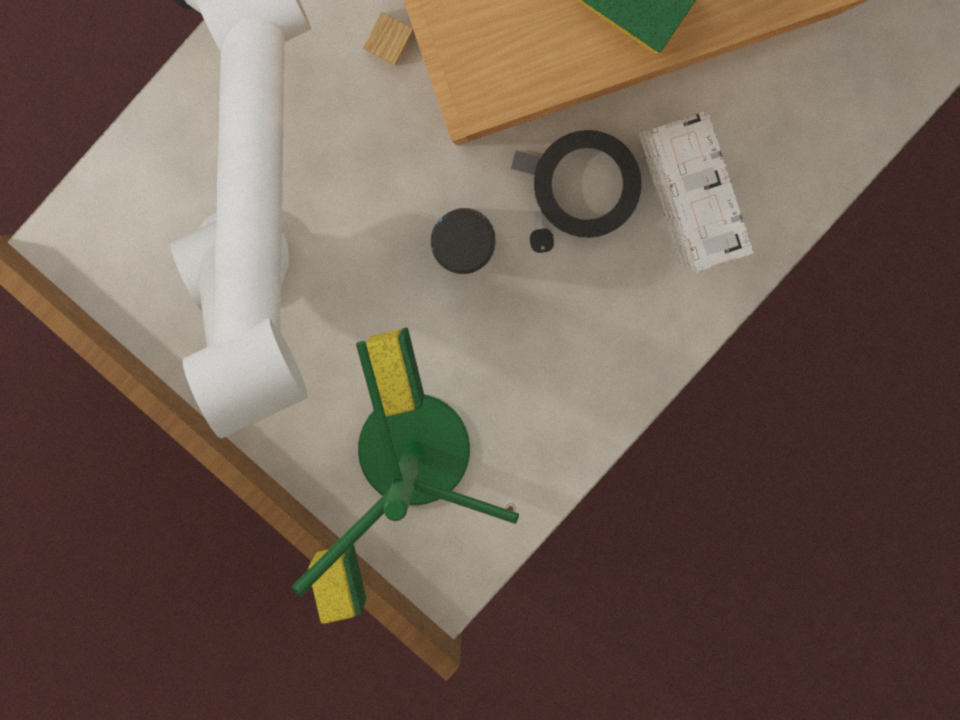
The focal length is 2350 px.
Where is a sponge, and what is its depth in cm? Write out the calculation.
Location: (340, 588)
Edge pixels: (313, 590), (361, 579)
Size in pixels = √((361 − 313)² + (590 − 579)²) = 49 px
True size ≈ 4.9 cm
Distance from the camera = focal length × true size ÷ size in pixels = 2350 × 4.9 ÷ 49 = 235.0 cm
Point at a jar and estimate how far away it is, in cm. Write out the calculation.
Location: (463, 241)
Edge pixels: (430, 241), (495, 241)
Size in pixels = 495 − 430 = 65 px
True size ≈ 6.6 cm
Distance from the camera = focal length × true size ÷ size in pixels = 2350 × 6.6 ÷ 65 = 238.6 cm
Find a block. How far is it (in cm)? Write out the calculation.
Location: (388, 38)
Edge pixels: (378, 56), (397, 21)
Size in pixels = √((397 − 378)² + (56 − 21)²) = 40 px
True size ≈ 4.2 cm
Distance from the camera = focal length × true size ÷ size in pixels = 2350 × 4.2 ÷ 40 = 246.8 cm
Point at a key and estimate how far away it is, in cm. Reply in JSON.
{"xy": [541, 236], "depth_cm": 250.5}
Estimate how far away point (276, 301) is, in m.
2.13
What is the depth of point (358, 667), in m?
3.29
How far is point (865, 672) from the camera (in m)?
3.29
